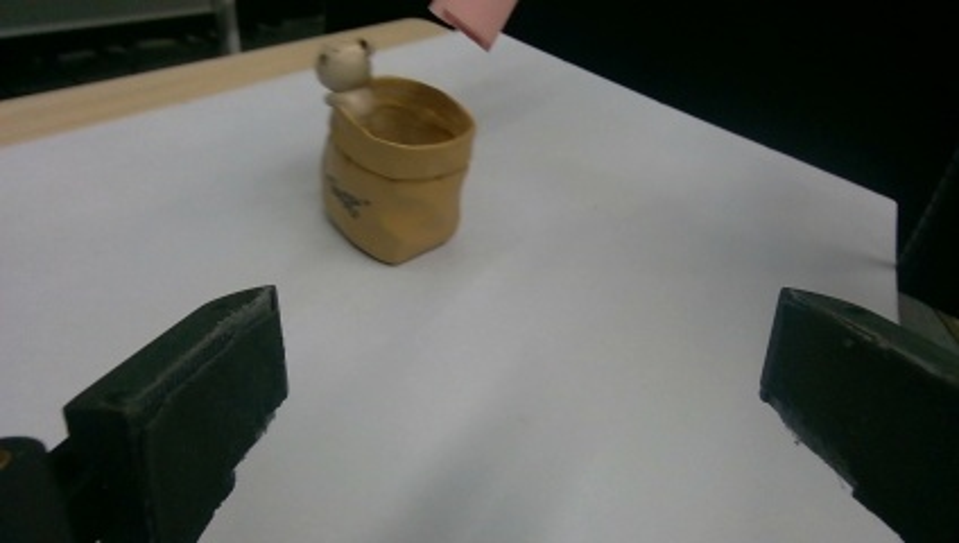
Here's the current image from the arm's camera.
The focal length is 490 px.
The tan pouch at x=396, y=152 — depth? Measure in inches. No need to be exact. 9 in
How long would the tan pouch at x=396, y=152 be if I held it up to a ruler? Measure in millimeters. 103 mm
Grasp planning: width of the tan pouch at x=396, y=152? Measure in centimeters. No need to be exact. 7 cm
